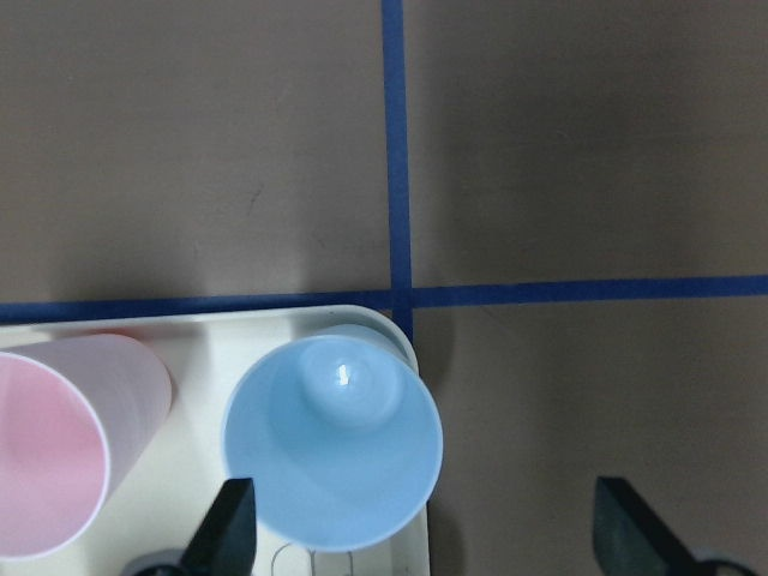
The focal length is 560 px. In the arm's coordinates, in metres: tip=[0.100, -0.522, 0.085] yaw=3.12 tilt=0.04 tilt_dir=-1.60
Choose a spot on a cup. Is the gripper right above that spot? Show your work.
Cup: pixel (84, 399)
Where the gripper would land: (421, 438)
Error right in the image: about -0.117 m
Error up in the image: about 0.019 m
Image right, in the arm's axes = (cos(yaw), sin(yaw)) = (cos(3.12), sin(3.12)) = (-1.000, 0.022)
Image up, in the arm's axes = (-sin(yaw), cos(yaw)) = (-0.022, -1.000)
Move = error right * image right + error up * image up = -0.117 * (-1.000, 0.022) + 0.019 * (-0.022, -1.000) = (0.117, -0.022) m
Goal = tip + move = (0.100, -0.522) + (0.117, -0.022) = (0.217, -0.544) m
Distance to move = sqrt(0.117^2 + (-0.022)^2) = 0.119 m
Lined up (within 0.02 m)? 0.119 >= 0.02, so no
